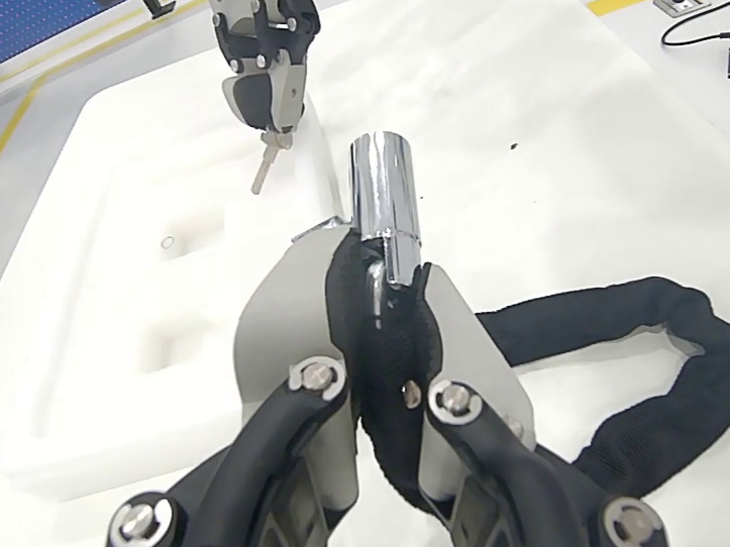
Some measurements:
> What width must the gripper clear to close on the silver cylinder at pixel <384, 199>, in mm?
17 mm
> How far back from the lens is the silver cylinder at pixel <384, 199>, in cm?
13.0 cm
